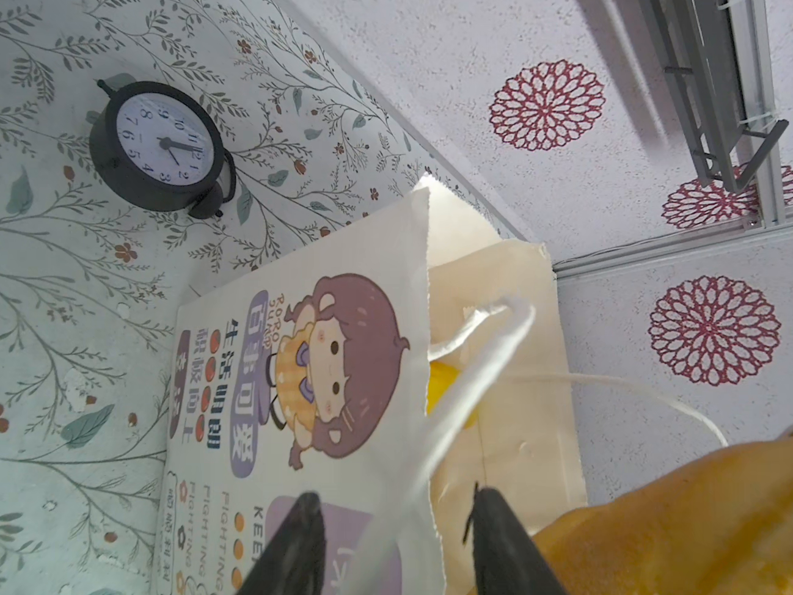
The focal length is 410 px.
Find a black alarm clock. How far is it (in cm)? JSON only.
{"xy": [155, 140], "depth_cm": 32.0}
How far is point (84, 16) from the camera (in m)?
0.328
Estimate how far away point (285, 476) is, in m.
0.185
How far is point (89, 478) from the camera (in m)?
0.275
